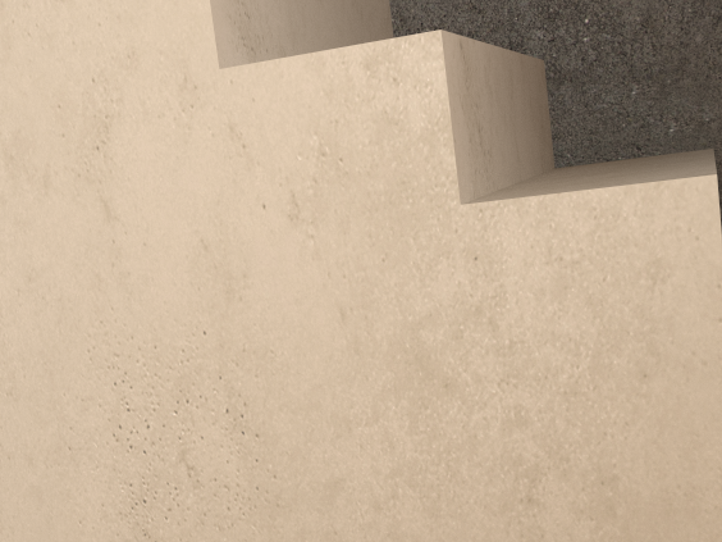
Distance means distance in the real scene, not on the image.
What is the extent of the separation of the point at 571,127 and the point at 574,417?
0.86 meters

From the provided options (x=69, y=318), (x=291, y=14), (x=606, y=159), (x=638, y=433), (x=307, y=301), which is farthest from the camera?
(x=606, y=159)

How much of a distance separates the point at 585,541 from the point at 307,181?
1.60 feet

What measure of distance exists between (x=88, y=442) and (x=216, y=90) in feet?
1.52

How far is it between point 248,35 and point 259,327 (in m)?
0.35

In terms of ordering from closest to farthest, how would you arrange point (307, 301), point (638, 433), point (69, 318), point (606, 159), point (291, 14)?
1. point (638, 433)
2. point (307, 301)
3. point (69, 318)
4. point (291, 14)
5. point (606, 159)

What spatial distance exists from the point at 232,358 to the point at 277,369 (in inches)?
2.2

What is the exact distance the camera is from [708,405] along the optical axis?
117 centimetres

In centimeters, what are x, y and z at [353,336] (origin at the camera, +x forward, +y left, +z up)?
(126, 1, -7)

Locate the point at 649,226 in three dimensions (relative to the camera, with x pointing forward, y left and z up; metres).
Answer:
(1.16, -0.28, 0.04)

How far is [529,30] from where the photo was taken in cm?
195

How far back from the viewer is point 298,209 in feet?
4.13

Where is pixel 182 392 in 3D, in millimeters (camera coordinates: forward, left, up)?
(1330, 212, -144)

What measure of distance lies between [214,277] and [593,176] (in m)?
0.50

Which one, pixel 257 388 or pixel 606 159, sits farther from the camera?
pixel 606 159

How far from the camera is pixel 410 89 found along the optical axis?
1209mm

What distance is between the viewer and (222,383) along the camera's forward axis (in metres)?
1.31

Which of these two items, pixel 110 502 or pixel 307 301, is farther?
pixel 110 502

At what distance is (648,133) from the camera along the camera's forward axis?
192cm

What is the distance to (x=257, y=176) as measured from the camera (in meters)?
1.27

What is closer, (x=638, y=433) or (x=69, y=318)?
(x=638, y=433)

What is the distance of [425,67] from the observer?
3.94 feet

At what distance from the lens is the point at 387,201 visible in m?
1.23
